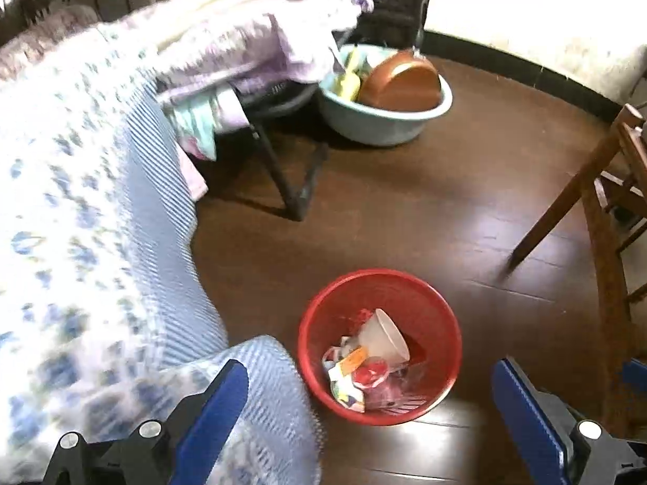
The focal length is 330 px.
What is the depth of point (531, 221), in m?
0.770
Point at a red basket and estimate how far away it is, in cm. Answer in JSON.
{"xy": [421, 313], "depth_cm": 47.2}
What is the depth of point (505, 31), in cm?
98.9
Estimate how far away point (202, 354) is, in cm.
27.8
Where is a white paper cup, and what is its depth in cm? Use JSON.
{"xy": [383, 341], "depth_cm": 45.1}
